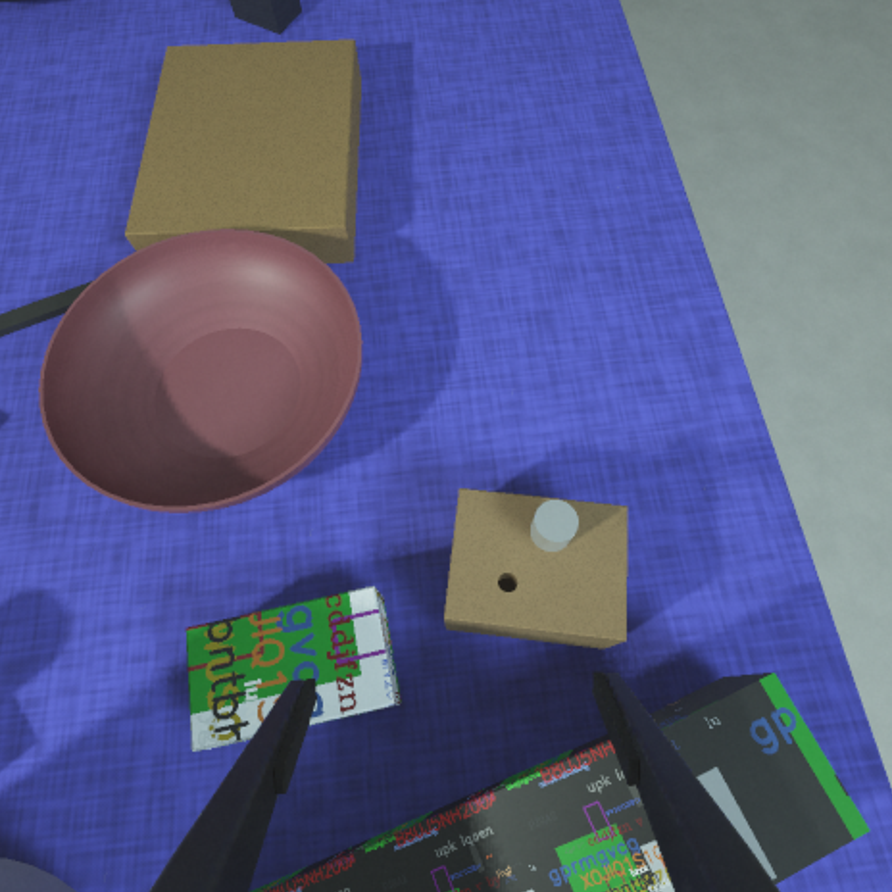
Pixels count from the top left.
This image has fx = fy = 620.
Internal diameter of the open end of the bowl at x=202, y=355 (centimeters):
14
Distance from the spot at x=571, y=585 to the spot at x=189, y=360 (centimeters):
21
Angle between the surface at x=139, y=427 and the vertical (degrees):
64
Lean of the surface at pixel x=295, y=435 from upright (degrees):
62
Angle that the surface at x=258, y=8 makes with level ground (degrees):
90
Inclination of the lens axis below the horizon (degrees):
68
